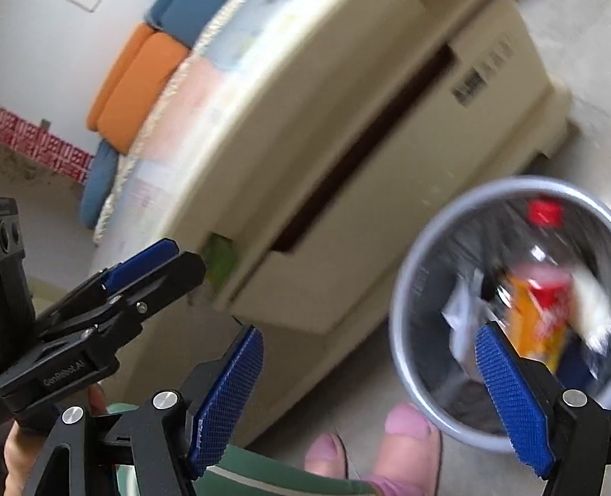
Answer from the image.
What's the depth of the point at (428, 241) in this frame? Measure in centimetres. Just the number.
33.1
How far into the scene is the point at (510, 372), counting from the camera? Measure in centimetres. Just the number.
8.1
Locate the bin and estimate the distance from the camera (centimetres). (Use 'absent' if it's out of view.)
(606, 253), 21.9cm
